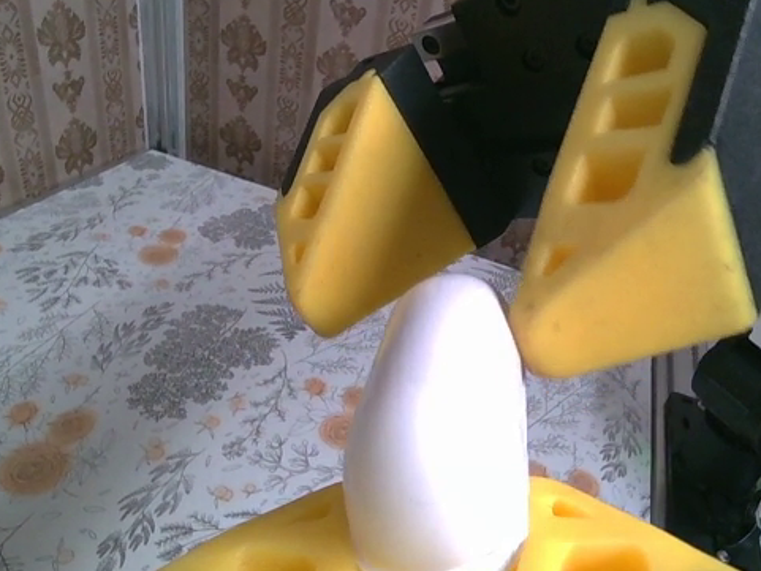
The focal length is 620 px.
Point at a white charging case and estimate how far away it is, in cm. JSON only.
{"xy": [439, 432], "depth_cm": 6.6}
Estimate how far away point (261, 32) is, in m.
0.796
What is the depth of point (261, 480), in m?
0.451
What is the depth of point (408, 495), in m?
0.064
